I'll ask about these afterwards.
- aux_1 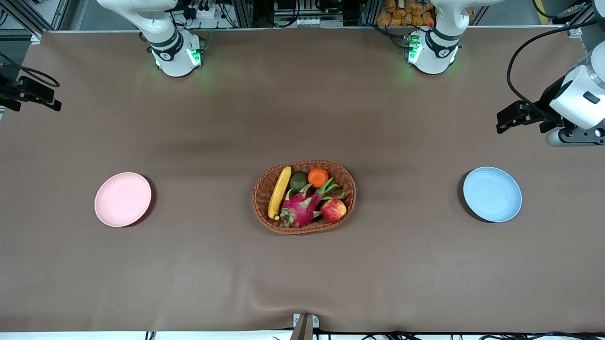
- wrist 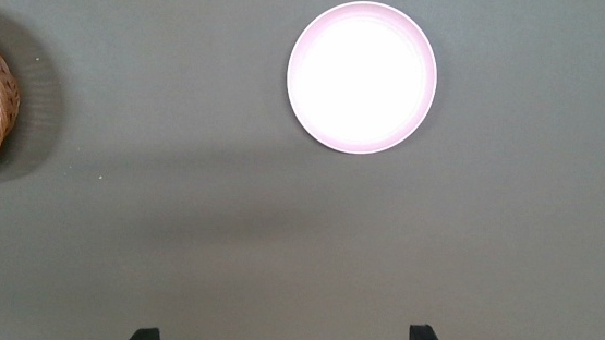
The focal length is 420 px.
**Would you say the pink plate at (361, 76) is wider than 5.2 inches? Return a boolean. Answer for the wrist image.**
True

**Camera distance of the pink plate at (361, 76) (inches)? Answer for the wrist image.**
About 22 inches

